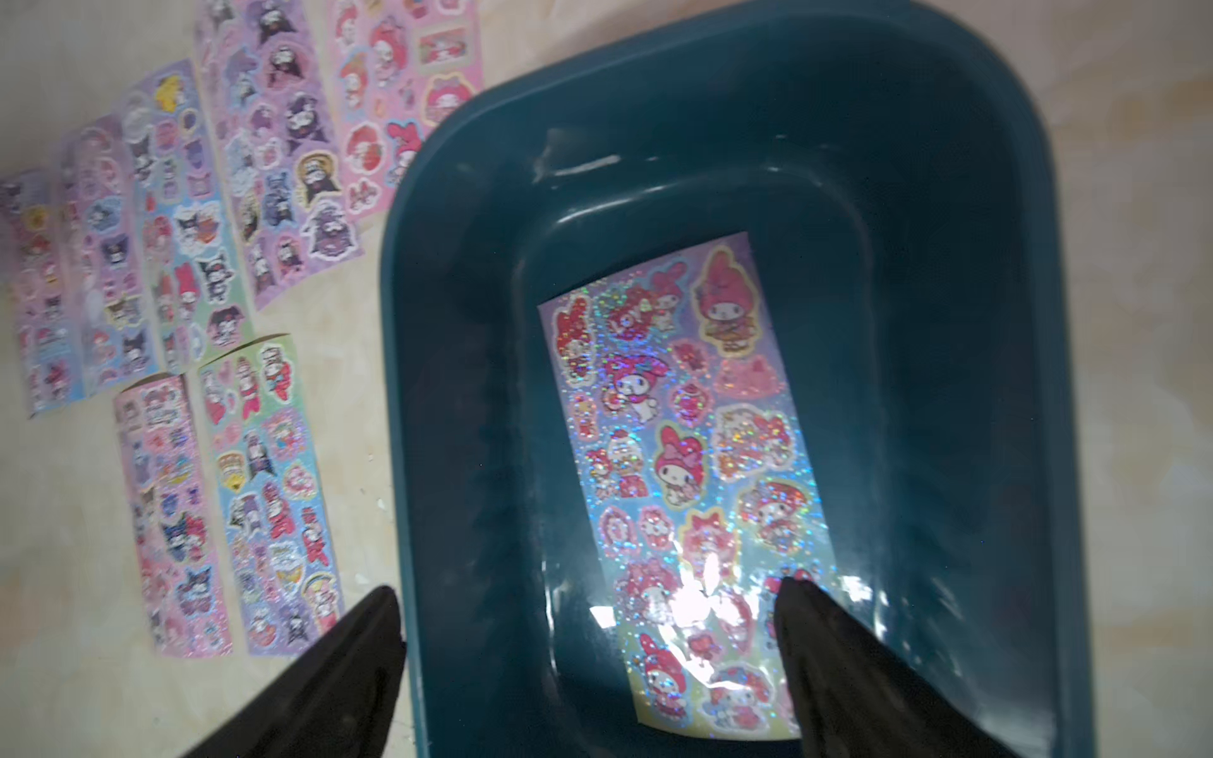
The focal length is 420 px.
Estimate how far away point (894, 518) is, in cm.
13.6
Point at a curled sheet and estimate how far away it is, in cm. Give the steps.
Pixel: (191, 259)
Edges: (152, 74), (213, 357)
Apparent span = sqrt((213 - 152)^2 + (357 - 74)^2) = 289 px
Physical span ≈ 17.6 cm
Depth = focal length * physical span / apparent span = 420 * 17.6 / 289 = 25.6 cm
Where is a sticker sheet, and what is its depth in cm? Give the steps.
Pixel: (684, 427)
Edges: (592, 526), (812, 475)
Apparent span = sqrt((812 - 592)^2 + (526 - 475)^2) = 226 px
Physical span ≈ 8.5 cm
Depth = focal length * physical span / apparent span = 420 * 8.5 / 226 = 15.8 cm
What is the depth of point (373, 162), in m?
0.213
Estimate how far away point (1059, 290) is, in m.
0.081
